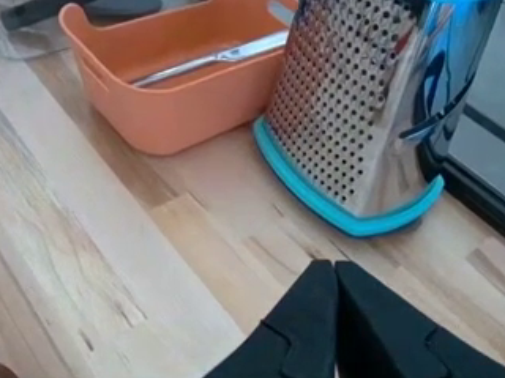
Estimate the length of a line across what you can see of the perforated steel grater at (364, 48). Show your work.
Physical size ≈ 12.8 cm
Edges: (292, 26), (470, 81)
Size in pixels = √((470 − 292)² + (81 − 26)²) = 186 px
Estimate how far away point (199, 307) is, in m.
0.341
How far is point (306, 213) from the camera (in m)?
0.413
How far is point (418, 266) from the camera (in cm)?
39.3
